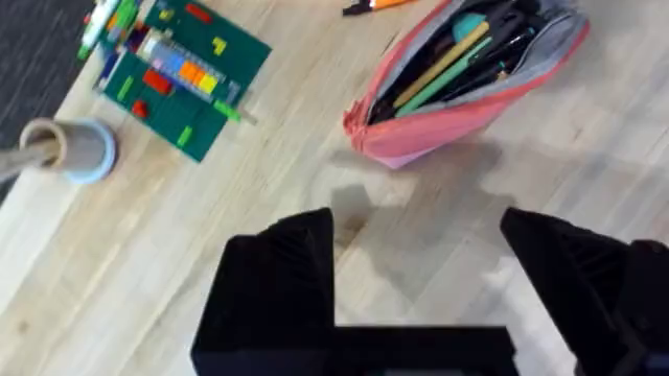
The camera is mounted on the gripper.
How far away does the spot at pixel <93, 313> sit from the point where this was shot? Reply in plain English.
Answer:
The spot at pixel <93, 313> appears at a camera distance of 47.8 cm.
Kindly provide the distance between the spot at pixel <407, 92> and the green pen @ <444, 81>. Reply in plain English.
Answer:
The distance of the spot at pixel <407, 92> from the green pen @ <444, 81> is about 3.6 cm.
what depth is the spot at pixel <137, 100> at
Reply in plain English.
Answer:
The scene depth at the spot at pixel <137, 100> is 45.3 cm.
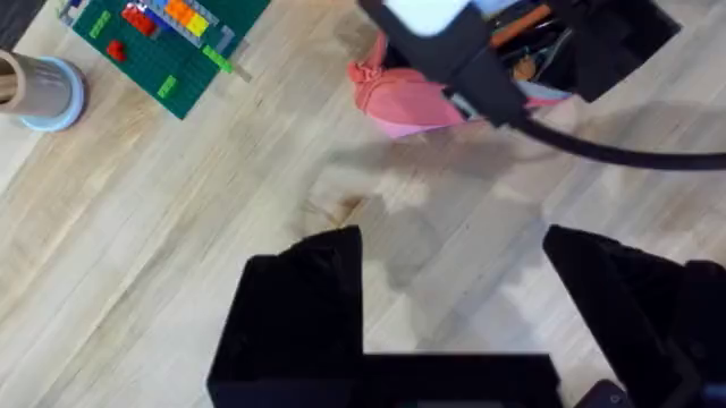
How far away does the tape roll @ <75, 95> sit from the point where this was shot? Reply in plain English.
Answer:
The tape roll @ <75, 95> appears at a camera distance of 43.4 cm.
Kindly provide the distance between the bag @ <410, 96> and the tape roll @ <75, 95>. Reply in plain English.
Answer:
The distance of the bag @ <410, 96> from the tape roll @ <75, 95> is about 35.3 cm.
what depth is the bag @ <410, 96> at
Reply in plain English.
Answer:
The scene depth at the bag @ <410, 96> is 34.4 cm.
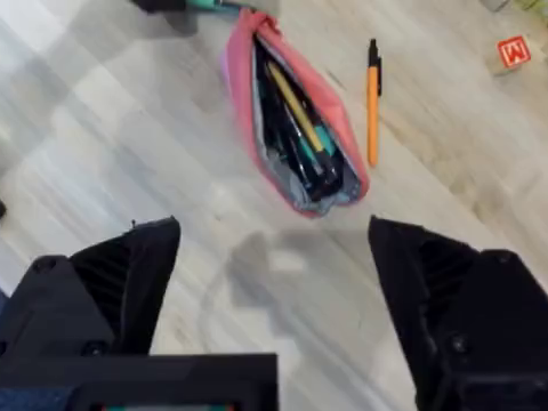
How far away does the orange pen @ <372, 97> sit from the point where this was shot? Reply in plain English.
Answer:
The orange pen @ <372, 97> appears at a camera distance of 47.1 cm.
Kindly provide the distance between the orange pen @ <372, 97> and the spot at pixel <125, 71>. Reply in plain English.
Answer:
The distance of the orange pen @ <372, 97> from the spot at pixel <125, 71> is about 28.8 cm.
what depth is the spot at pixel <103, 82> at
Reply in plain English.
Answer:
The scene depth at the spot at pixel <103, 82> is 48.6 cm.
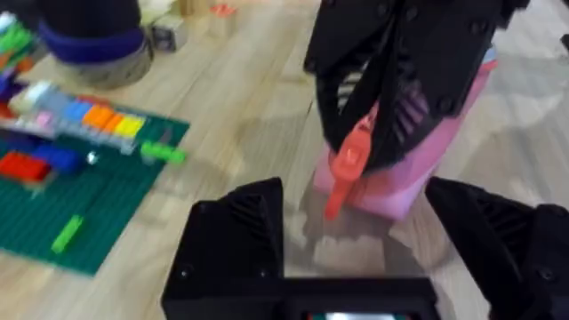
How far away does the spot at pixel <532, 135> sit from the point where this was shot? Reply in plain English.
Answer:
The spot at pixel <532, 135> appears at a camera distance of 37.3 cm.
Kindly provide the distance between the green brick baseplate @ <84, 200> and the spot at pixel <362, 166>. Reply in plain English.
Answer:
The distance of the green brick baseplate @ <84, 200> from the spot at pixel <362, 166> is about 21.4 cm.
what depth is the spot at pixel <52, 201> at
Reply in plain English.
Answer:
The scene depth at the spot at pixel <52, 201> is 25.0 cm.
